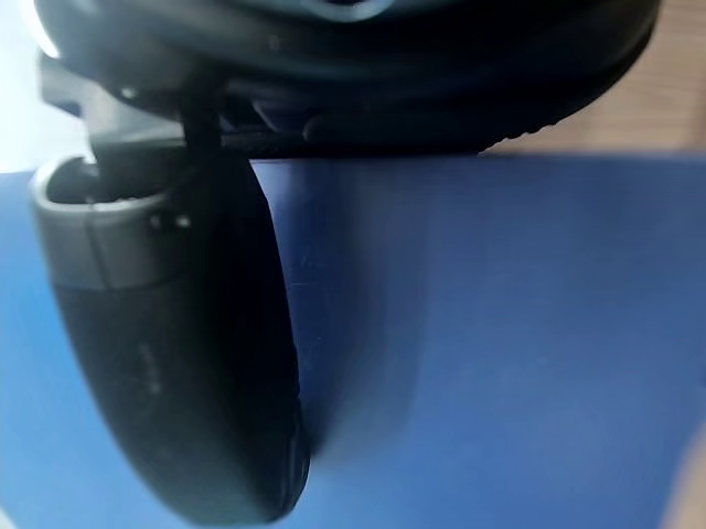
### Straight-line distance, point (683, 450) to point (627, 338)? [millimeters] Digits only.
50

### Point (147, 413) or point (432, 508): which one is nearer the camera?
point (147, 413)

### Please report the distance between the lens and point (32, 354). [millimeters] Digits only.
119

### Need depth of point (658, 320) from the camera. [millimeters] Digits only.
98

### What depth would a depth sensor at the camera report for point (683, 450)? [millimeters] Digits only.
109

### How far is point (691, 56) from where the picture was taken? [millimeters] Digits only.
139

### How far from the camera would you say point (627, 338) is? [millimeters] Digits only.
100

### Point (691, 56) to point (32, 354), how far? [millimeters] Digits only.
289

